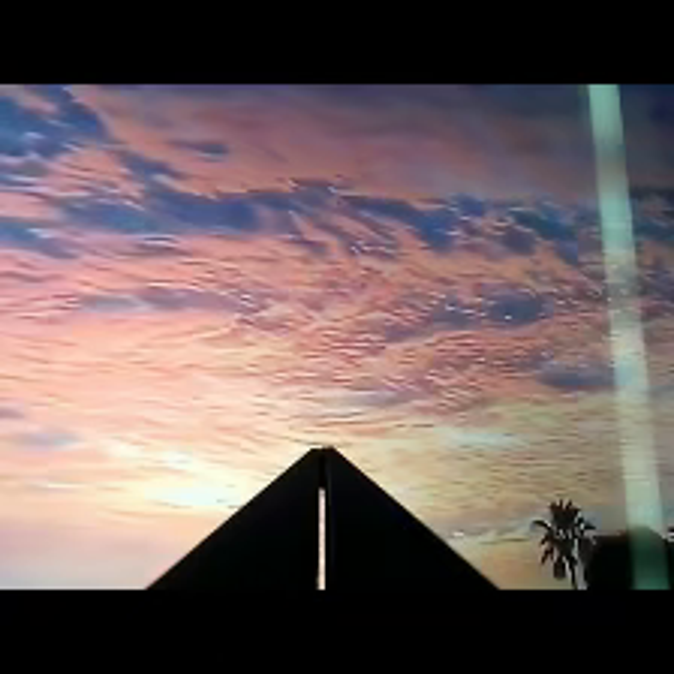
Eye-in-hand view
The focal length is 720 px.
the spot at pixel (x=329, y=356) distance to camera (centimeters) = 48.8
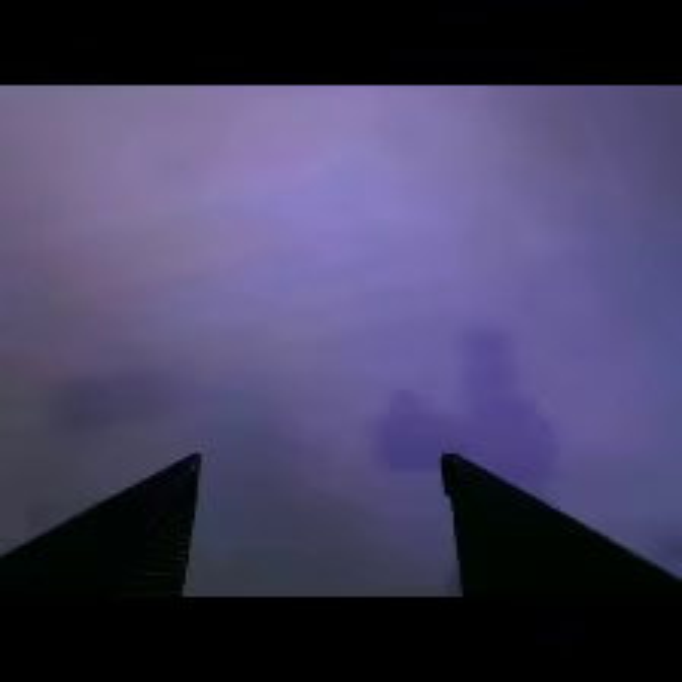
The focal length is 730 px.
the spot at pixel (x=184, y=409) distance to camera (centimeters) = 32.3
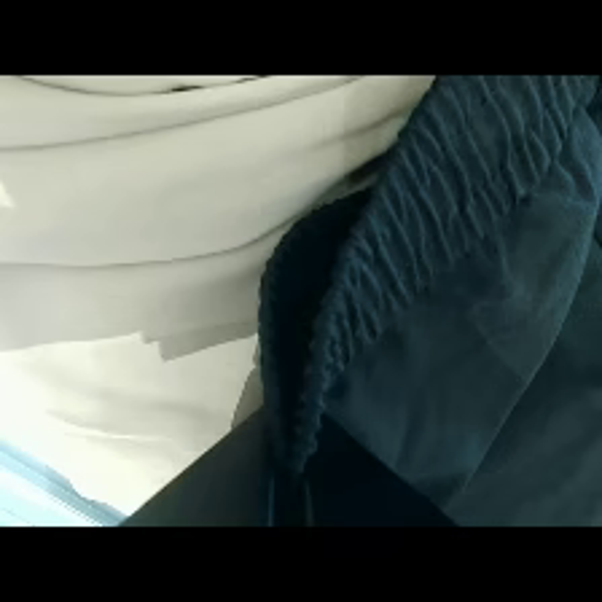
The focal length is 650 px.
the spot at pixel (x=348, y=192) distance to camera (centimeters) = 16.9
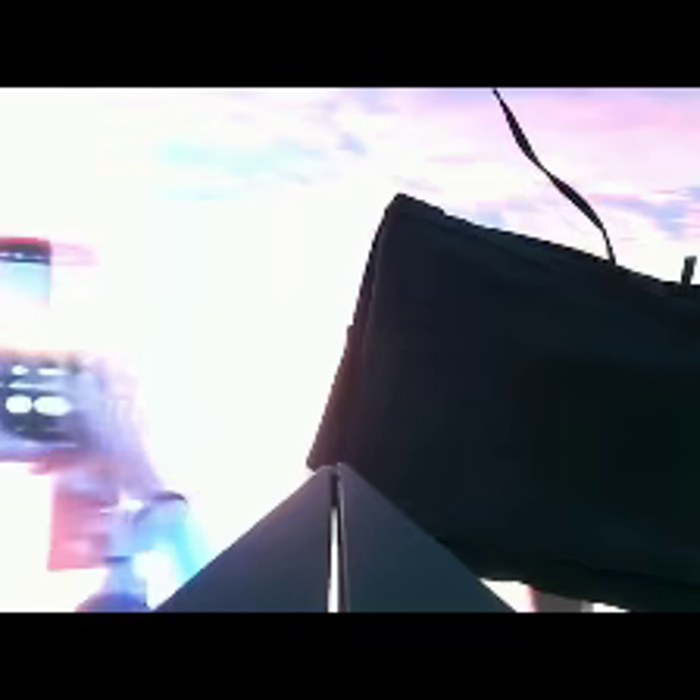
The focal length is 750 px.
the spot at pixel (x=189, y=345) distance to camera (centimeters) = 47.6
